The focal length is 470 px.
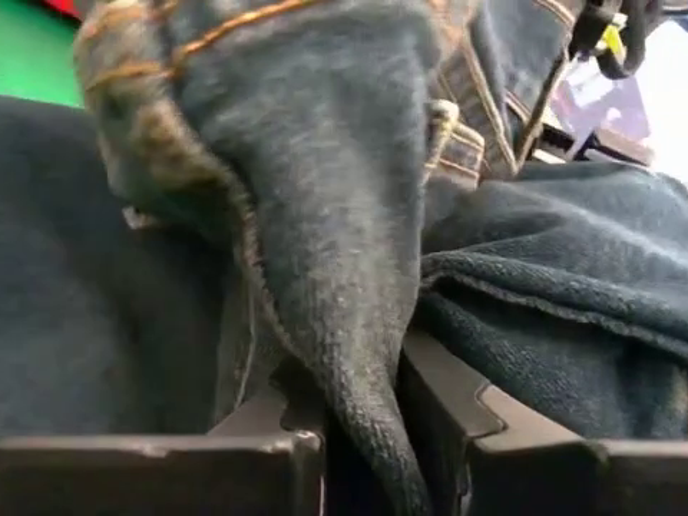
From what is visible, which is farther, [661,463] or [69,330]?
[69,330]

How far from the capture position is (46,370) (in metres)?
0.119

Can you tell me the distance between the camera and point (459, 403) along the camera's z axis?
6.8cm

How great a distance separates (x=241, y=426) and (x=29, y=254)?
113 millimetres

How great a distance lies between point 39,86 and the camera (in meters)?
0.329

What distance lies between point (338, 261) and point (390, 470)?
3.3 centimetres

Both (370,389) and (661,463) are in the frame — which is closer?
(661,463)

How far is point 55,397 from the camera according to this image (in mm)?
117

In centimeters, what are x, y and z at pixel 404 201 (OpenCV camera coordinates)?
(1.1, -1.0, 8.4)

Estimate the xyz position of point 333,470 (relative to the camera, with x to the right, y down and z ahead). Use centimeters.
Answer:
(-0.2, 3.5, 7.6)

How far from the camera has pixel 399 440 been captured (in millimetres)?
71

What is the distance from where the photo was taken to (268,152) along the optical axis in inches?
3.13

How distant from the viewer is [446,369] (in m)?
0.080

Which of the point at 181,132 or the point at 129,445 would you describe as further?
the point at 181,132

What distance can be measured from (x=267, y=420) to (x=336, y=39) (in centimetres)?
6.6

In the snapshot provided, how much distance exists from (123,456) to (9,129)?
164 millimetres

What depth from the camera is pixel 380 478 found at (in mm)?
72

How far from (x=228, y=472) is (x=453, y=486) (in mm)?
41

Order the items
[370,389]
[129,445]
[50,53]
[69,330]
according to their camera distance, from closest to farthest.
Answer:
1. [129,445]
2. [370,389]
3. [69,330]
4. [50,53]

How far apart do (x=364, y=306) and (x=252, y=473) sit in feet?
0.146

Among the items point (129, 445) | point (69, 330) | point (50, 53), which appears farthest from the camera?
point (50, 53)

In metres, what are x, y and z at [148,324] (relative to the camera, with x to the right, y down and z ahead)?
(-0.059, 0.020, 0.134)

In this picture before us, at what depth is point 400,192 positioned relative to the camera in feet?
0.275
